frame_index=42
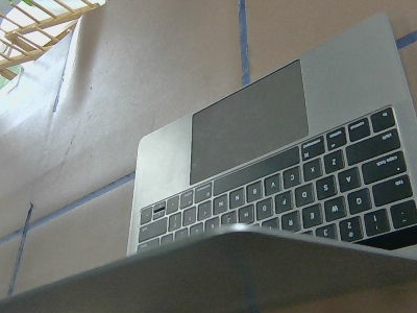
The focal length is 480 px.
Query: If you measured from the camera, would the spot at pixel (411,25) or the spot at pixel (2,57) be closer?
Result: the spot at pixel (411,25)
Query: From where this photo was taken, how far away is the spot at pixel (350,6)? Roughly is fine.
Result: approx. 433 millimetres
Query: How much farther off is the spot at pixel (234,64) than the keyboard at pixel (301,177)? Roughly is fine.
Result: approx. 134 millimetres
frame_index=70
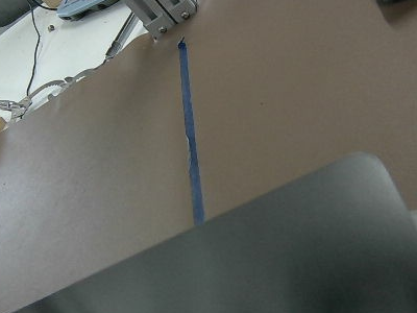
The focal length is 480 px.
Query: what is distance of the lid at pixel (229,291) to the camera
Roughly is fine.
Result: approx. 252 millimetres
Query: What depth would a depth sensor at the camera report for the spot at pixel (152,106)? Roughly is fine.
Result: approx. 508 millimetres
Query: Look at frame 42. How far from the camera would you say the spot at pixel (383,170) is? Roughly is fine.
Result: approx. 335 millimetres
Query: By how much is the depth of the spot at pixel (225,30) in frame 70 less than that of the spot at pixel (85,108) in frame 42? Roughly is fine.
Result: 226 millimetres
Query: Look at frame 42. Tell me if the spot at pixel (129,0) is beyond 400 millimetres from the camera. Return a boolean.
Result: true
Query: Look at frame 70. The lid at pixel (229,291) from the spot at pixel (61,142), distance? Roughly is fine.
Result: approx. 387 millimetres
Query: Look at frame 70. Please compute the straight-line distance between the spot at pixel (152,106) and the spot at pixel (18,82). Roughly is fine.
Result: approx. 656 millimetres
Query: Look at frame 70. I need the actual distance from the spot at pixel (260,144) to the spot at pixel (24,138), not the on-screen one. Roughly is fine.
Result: approx. 386 millimetres
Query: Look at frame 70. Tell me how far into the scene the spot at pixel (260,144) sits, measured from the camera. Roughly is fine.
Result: approx. 386 millimetres
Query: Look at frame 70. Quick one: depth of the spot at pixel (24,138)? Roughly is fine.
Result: approx. 645 millimetres
